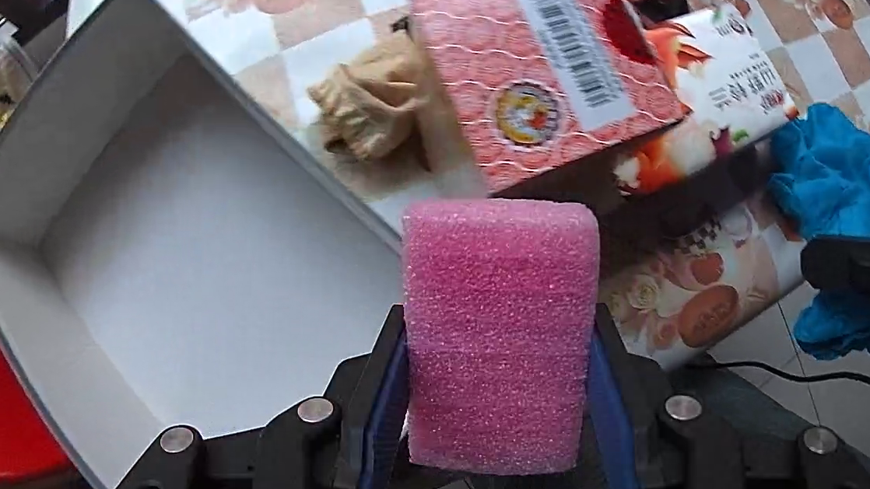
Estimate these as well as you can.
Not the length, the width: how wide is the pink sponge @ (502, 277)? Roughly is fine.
Approx. 4 centimeters
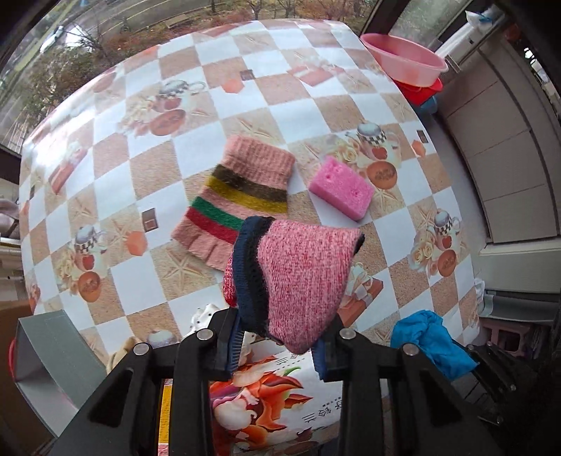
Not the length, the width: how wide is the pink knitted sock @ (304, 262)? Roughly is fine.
Approx. 3 centimeters
